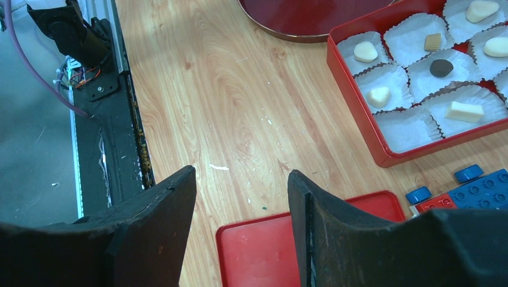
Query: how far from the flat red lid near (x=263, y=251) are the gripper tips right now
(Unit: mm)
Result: 240
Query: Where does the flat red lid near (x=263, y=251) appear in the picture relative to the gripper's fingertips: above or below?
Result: below
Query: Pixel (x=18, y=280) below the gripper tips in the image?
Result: yes
